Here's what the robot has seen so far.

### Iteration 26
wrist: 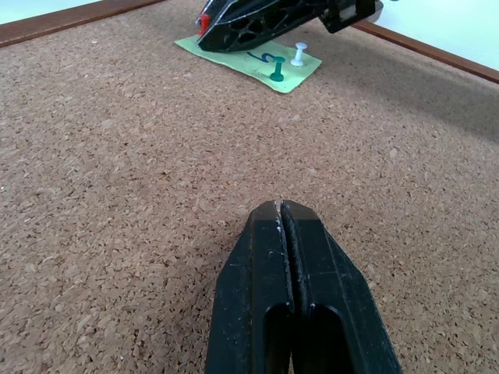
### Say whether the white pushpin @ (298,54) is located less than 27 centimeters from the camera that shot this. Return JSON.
{"answer": true}


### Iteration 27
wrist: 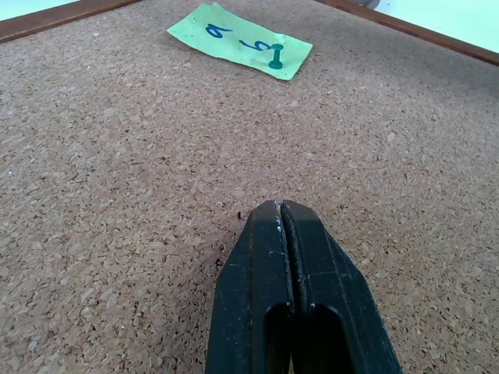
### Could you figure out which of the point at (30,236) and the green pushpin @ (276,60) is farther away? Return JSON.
{"answer": "green pushpin @ (276,60)"}

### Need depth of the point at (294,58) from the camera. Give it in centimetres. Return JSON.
{"answer_cm": 18.5}

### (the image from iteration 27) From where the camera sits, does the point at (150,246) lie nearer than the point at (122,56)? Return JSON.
{"answer": true}

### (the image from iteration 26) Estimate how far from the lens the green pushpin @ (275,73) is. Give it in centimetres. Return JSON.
{"answer_cm": 17.5}

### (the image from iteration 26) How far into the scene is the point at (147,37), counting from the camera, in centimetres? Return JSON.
{"answer_cm": 18.3}

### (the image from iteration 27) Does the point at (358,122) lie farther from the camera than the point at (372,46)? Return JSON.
{"answer": false}

